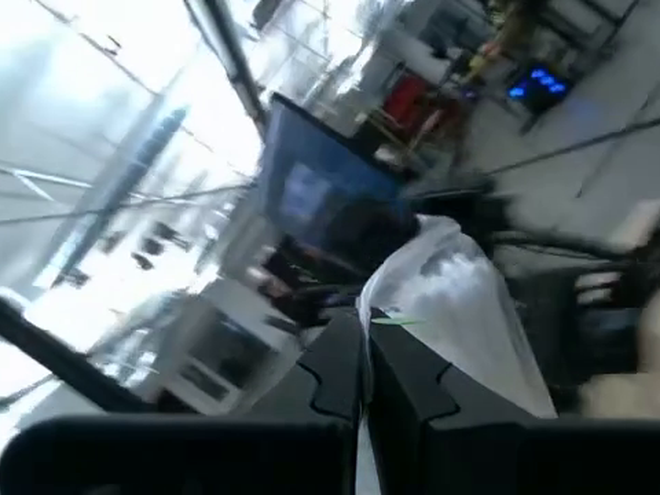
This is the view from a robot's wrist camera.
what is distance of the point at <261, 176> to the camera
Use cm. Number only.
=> 127.4
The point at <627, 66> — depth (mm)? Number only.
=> 3742
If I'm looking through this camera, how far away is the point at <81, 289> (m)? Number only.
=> 3.989
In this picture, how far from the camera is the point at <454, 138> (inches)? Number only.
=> 197.6
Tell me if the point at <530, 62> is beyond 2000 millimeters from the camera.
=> yes
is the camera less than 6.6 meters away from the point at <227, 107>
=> yes
